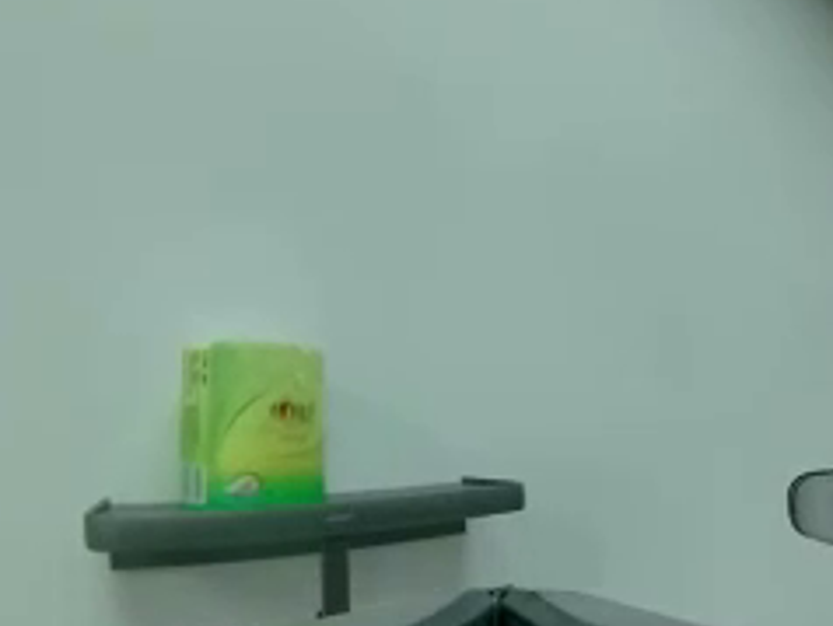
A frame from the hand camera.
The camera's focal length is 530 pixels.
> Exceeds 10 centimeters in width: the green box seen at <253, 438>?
no
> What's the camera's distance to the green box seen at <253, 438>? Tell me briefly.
In this image, the depth of the green box seen at <253, 438> is roughly 28.8 centimeters.
